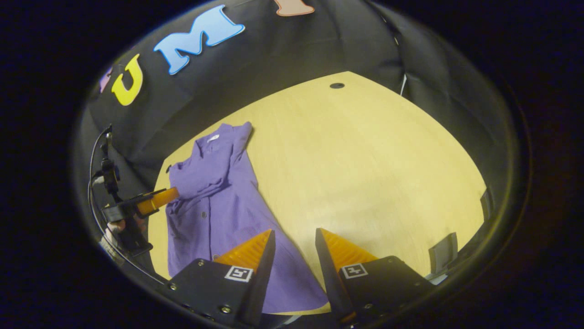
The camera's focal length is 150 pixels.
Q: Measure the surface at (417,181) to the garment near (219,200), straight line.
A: 40.7 cm.
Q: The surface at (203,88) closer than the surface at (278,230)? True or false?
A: False.
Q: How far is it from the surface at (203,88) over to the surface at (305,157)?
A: 54.5 cm.
